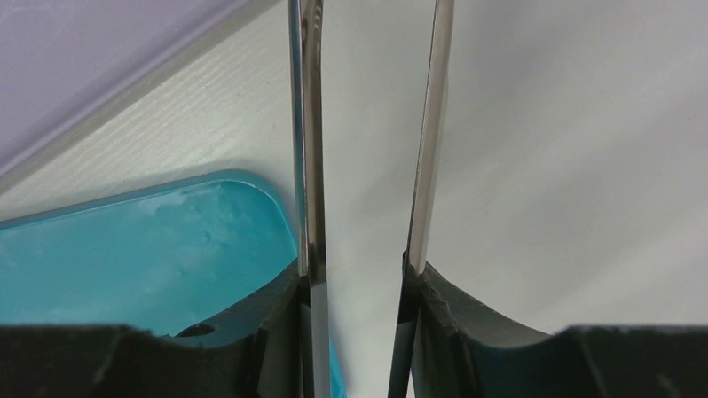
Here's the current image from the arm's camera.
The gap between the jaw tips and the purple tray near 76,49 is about 0.130 m.
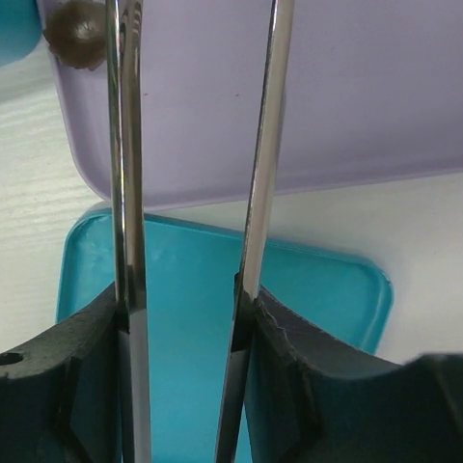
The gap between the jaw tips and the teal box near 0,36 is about 0.116 m.
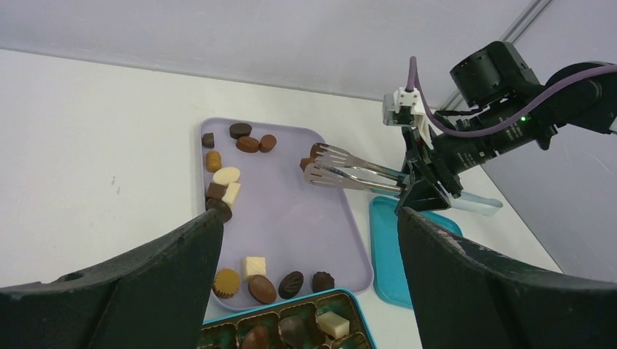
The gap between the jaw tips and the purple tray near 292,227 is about 0.297 m.
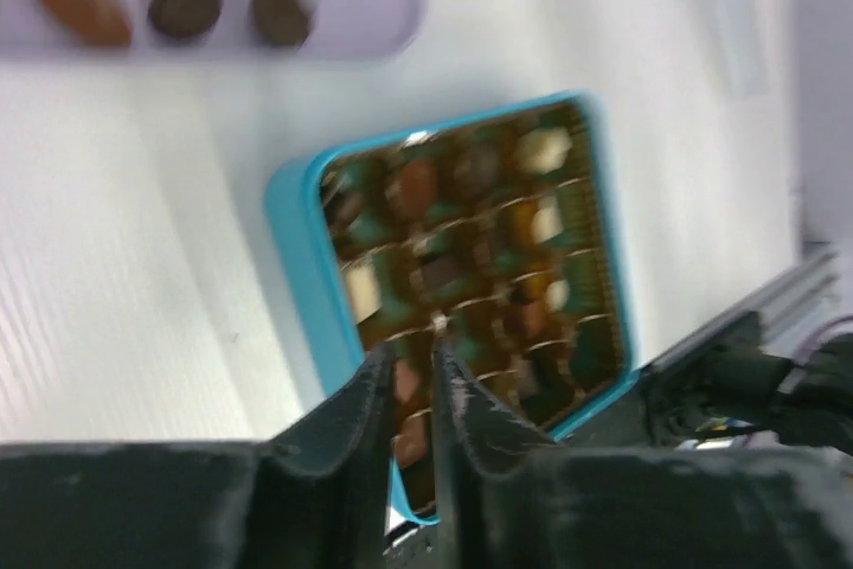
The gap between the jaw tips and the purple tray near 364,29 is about 0.190 m.
